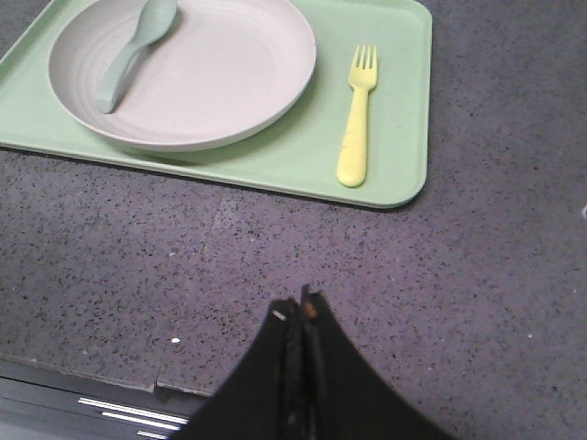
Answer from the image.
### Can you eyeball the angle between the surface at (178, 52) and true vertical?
roughly 90°

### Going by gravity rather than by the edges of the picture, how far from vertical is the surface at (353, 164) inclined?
roughly 85°

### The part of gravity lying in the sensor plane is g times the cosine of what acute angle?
roughly 58°

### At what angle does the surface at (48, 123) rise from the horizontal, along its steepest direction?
roughly 1°

